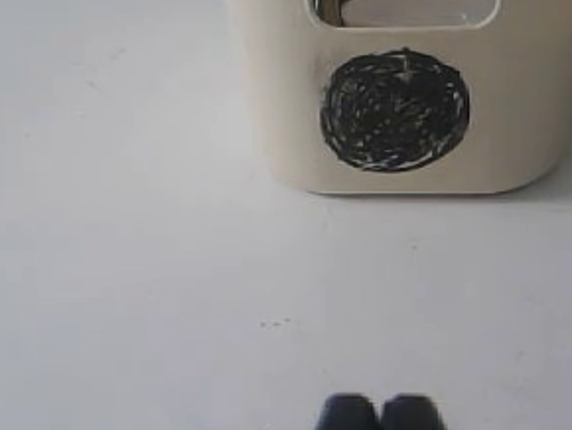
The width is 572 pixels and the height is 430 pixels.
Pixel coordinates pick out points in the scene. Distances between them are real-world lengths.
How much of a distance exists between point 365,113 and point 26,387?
7.12 inches

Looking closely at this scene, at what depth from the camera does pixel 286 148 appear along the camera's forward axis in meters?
0.459

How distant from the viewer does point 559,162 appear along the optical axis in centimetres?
48.0

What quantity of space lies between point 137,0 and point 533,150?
0.352 meters

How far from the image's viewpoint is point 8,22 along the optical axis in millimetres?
680

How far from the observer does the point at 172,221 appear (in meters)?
0.469

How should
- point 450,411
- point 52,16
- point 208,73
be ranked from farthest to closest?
point 52,16 > point 208,73 > point 450,411

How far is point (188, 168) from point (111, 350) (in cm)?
13.7

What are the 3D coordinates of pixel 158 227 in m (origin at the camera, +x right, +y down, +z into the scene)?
(-0.060, 0.006, 0.465)

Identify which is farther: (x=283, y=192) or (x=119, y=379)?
(x=283, y=192)

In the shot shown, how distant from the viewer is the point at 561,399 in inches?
13.76

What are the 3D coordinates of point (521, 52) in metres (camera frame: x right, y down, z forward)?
(0.100, -0.069, 0.407)

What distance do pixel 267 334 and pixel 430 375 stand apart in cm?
7.0

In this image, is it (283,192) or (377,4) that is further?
(283,192)

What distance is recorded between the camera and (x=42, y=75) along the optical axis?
611mm

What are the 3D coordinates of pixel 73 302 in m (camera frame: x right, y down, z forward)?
(-0.090, 0.037, 0.424)

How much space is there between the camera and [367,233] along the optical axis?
44.5 cm

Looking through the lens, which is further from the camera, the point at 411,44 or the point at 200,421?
the point at 411,44

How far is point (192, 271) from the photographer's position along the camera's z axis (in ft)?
1.427

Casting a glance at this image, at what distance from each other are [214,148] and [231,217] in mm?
65

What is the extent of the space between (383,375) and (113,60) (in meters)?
0.331

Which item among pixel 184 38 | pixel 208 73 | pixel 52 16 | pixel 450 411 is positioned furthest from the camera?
pixel 52 16

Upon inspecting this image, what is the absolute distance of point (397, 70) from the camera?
1.361 ft
